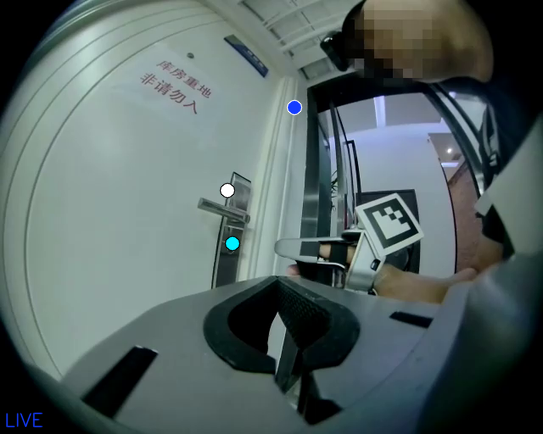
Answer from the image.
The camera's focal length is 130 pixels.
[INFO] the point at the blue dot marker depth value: 22.8 inches
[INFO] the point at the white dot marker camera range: 13.1 inches
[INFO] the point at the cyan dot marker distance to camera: 12.8 inches
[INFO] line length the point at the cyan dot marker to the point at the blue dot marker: 29.5 inches
